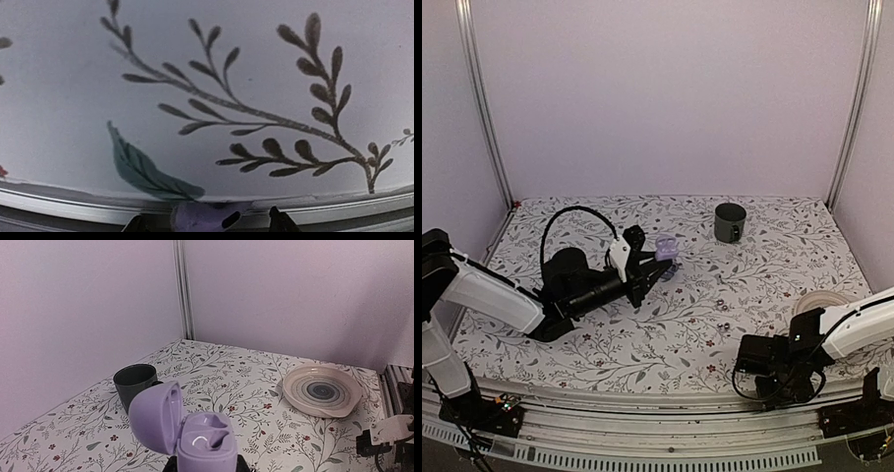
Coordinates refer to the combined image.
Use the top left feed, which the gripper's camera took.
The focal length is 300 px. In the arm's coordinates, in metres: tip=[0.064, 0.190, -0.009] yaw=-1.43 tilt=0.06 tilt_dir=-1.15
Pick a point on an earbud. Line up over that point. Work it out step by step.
Earbud: at (202, 221)
Going straight down, the gripper lands at: (209, 228)
Offset right in the image ≈ -0.002 m
Offset up in the image ≈ 0.012 m
Image right, in the arm's axes = (cos(yaw), sin(yaw)) = (cos(-1.43), sin(-1.43)) = (0.140, -0.990)
Image up, in the arm's axes = (-sin(yaw), cos(yaw)) = (0.990, 0.140)
Move = offset right · image right + offset up · image up = -0.002 · (0.140, -0.990) + 0.012 · (0.990, 0.140) = (0.012, 0.004) m
New position = tip + move = (0.064, 0.190) + (0.012, 0.004) = (0.076, 0.194) m
Length of the move = √(0.012² + 0.004²) = 0.013 m
Lined up before the move (within 0.02 m)? 0.013 < 0.02, so yes
